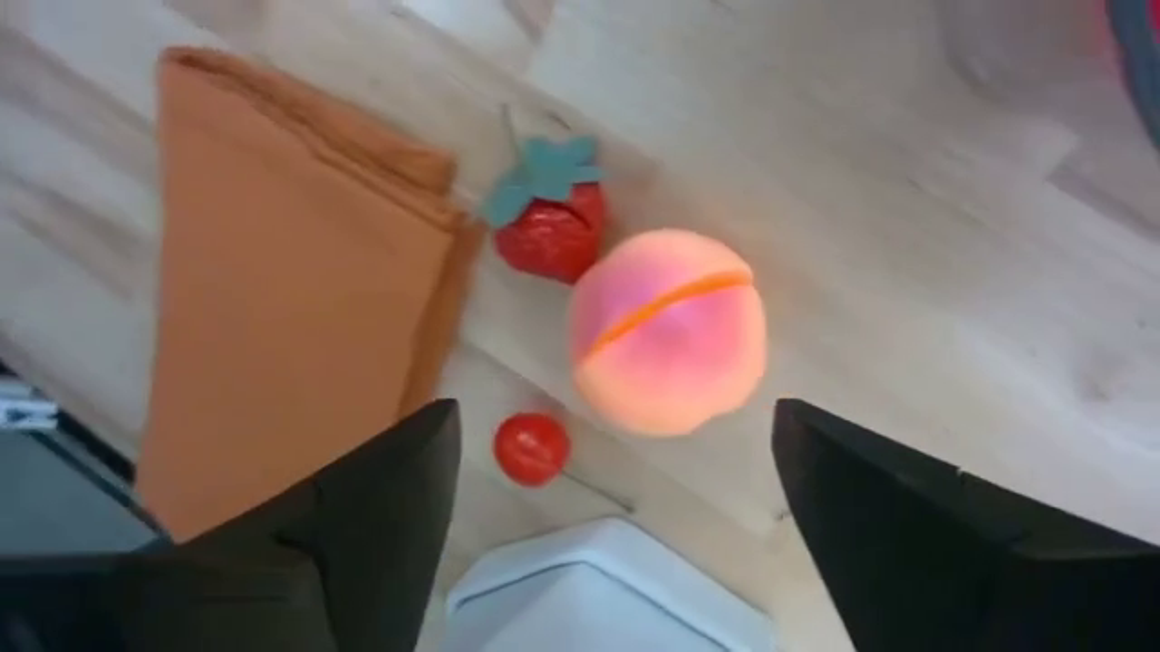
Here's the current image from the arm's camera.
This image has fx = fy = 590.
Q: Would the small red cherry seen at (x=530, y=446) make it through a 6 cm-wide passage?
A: yes
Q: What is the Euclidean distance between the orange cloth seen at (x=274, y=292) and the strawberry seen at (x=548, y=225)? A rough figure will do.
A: 12 cm
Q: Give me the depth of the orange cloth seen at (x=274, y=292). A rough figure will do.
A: 21 cm
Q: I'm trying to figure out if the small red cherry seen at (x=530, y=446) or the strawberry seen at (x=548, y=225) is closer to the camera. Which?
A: the strawberry
